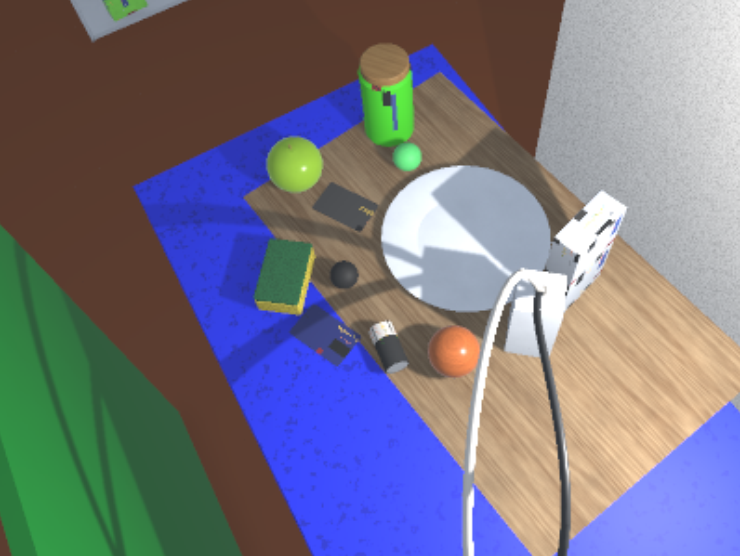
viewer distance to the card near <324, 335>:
1.057 m
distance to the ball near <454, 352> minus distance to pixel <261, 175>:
-0.220 m
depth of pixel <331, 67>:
2.424 m
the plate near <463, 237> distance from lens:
1.106 m
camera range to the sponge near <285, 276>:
1.061 m
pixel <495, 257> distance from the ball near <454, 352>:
0.186 m
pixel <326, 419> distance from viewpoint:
1.006 m
